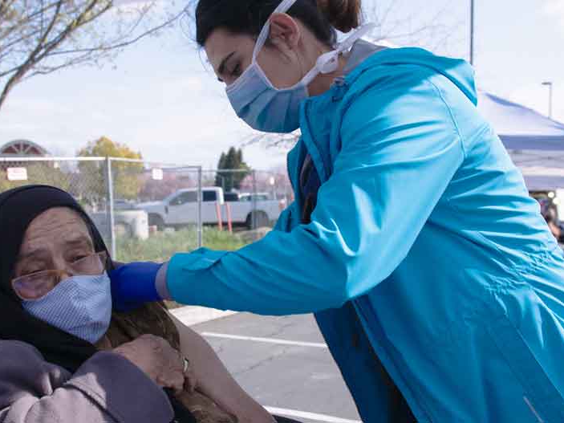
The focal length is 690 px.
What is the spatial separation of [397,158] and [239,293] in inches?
13.1

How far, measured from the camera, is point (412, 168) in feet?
3.73

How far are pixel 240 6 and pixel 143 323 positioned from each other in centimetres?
102

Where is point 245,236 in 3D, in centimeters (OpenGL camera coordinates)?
(-83, -56, -1549)

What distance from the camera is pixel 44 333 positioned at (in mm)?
1841

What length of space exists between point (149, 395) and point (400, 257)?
2.47 feet

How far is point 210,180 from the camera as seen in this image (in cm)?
1886

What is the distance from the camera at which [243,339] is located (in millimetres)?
6911

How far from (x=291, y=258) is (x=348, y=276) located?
0.09 meters

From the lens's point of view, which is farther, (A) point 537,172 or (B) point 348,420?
(A) point 537,172

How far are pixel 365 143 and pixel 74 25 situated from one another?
7608mm

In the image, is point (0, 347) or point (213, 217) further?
point (213, 217)

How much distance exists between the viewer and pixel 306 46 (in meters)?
1.56

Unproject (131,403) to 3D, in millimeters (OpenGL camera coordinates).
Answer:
(-339, -431, -1538)

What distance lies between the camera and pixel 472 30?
1290cm

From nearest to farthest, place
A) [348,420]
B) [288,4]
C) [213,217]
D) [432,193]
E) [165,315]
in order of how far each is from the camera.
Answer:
[432,193]
[288,4]
[165,315]
[348,420]
[213,217]

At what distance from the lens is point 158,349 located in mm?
1824

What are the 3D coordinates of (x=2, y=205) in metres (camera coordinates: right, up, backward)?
(-0.80, 0.02, -1.95)

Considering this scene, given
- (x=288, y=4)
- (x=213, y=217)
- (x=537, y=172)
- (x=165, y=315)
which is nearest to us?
(x=288, y=4)

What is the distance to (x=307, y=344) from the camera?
6716mm

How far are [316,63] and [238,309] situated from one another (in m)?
0.66

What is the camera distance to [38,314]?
73.7 inches

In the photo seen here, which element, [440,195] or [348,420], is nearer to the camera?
[440,195]
